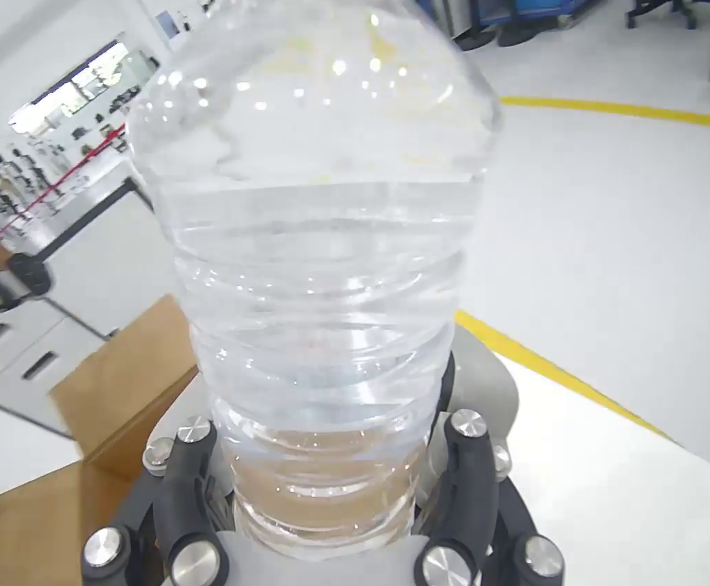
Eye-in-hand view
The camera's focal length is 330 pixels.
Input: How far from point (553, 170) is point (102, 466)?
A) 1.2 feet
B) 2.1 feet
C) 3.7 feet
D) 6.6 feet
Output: D
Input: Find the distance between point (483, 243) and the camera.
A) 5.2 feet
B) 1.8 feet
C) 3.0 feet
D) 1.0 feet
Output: A
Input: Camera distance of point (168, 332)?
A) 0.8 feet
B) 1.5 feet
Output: B
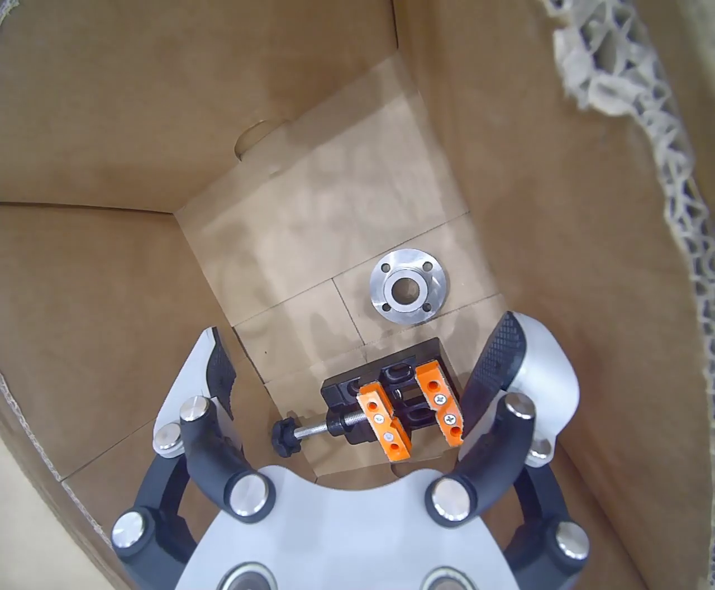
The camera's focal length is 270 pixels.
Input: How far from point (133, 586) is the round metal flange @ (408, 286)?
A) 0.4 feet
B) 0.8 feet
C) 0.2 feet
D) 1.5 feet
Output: B
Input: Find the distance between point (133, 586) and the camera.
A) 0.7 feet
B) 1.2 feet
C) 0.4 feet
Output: C
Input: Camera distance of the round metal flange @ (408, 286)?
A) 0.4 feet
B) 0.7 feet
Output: B
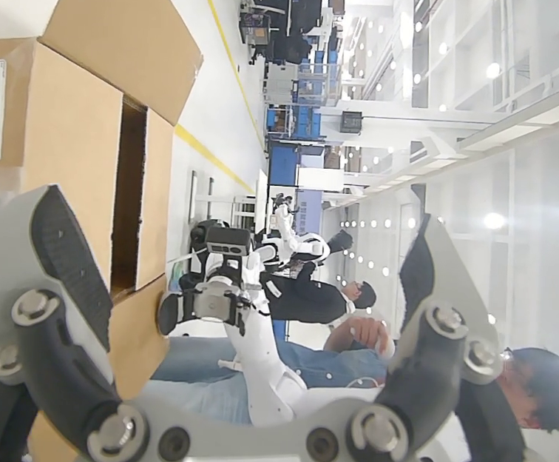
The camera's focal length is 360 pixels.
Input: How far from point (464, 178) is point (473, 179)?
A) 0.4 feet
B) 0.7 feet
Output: B
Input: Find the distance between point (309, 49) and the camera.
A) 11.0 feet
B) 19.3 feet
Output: B
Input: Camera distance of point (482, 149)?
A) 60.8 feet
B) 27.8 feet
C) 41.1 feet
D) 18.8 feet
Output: D
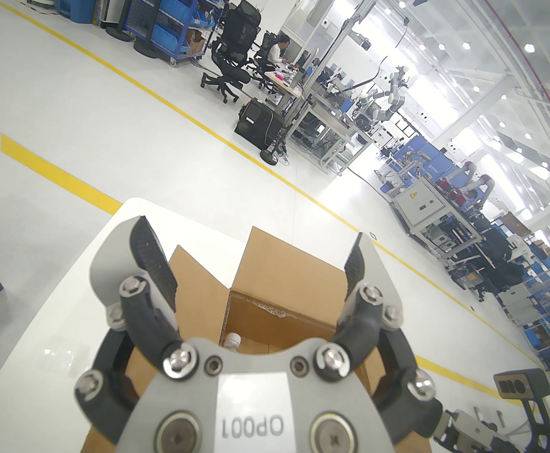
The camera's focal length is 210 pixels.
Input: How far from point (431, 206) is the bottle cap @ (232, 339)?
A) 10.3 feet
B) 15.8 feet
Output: B
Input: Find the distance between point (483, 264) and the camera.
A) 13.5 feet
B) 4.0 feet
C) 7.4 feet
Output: A
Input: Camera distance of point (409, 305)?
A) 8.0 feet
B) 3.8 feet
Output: A
